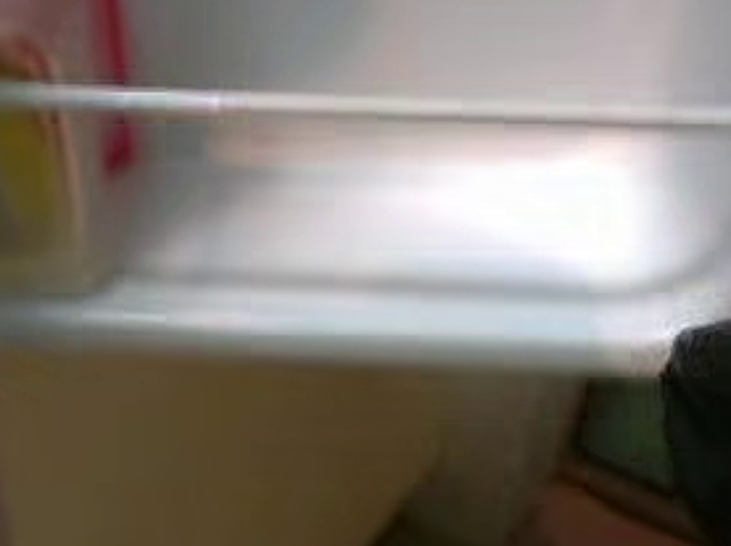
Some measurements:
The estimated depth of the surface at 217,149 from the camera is 26.8 cm.
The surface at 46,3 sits 22.1 cm from the camera.
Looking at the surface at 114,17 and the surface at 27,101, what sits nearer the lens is the surface at 27,101.
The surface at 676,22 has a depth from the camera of 24.3 cm.
